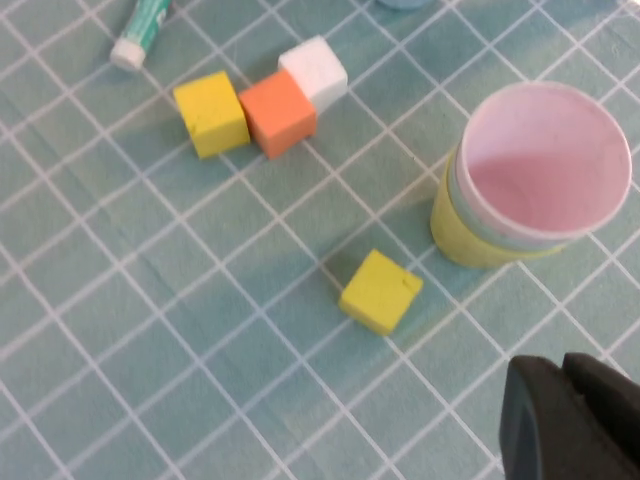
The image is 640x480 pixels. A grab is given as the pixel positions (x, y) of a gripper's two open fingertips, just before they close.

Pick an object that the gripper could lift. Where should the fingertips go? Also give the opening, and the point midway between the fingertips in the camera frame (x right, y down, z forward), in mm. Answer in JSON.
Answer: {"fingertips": [[337, 271], [416, 324]], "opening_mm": 57, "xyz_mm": [33, 31, 366]}

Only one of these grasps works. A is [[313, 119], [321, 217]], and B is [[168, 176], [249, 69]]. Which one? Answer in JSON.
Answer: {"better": "B", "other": "finger_hits_object"}

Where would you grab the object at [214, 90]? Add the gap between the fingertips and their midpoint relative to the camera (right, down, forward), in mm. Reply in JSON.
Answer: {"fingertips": [[247, 79], [251, 173]], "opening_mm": 66, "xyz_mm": [-47, -78, 392]}

